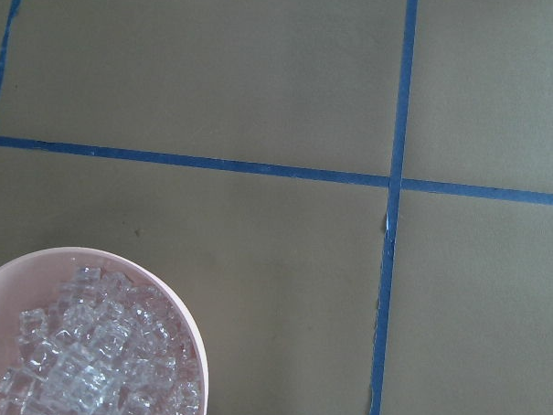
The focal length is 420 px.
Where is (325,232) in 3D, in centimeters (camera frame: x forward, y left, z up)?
(39.1, -4.6, -2.3)

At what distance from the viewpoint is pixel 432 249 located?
0.382m

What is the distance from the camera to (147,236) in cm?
40.3

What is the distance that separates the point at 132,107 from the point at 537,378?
0.448 meters

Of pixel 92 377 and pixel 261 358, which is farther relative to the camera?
pixel 261 358

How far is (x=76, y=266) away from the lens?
346 millimetres

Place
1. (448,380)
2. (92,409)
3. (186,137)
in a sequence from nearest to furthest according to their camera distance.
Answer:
(92,409) < (448,380) < (186,137)

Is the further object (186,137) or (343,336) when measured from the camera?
(186,137)

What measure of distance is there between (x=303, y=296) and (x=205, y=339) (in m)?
0.098

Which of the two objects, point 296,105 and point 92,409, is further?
point 296,105

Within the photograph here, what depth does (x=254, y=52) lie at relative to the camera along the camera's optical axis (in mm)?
417

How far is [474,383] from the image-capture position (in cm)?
36.6

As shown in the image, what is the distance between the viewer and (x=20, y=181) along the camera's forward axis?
418 mm

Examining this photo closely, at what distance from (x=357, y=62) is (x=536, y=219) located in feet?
0.721

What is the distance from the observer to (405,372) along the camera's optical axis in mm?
371

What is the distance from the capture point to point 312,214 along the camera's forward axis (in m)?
0.394

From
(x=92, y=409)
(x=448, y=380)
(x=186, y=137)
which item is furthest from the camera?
(x=186, y=137)

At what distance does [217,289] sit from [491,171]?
10.85 inches

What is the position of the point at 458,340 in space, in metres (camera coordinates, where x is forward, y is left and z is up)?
(0.371, -0.161, -0.118)

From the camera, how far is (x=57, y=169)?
1.368 ft

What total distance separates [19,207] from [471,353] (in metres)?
0.443

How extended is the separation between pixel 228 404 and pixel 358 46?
0.356 metres

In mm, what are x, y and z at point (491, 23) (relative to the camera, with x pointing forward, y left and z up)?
(404, -208, 178)
